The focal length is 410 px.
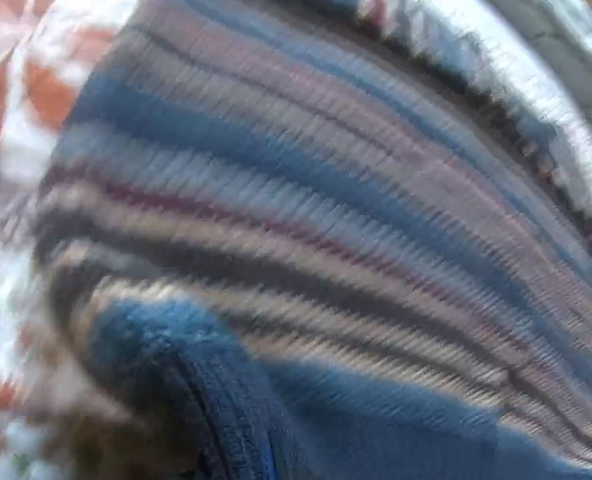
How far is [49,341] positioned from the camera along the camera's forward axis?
5.47 inches

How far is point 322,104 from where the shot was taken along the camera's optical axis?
26.8cm

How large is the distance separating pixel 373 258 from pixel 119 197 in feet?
0.480

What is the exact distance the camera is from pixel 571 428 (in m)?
0.331

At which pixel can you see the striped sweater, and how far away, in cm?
(327, 215), 23.5 cm

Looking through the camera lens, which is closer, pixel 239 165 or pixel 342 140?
pixel 239 165

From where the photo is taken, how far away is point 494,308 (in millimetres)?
300

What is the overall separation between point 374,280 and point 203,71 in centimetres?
15.8

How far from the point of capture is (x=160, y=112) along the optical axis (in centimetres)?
20.1

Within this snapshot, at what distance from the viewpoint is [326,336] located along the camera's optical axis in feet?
0.693

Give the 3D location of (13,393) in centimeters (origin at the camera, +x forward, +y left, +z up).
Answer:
(12.2, 10.9, -5.5)

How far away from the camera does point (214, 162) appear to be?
0.209 metres

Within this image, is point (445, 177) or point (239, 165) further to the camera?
point (445, 177)

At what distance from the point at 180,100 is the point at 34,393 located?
6.44 inches

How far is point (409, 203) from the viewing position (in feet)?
0.913

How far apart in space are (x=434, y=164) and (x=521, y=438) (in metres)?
0.237

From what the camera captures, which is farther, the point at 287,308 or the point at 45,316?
the point at 287,308

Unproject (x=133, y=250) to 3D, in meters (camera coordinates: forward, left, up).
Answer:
(0.171, 0.071, -0.003)
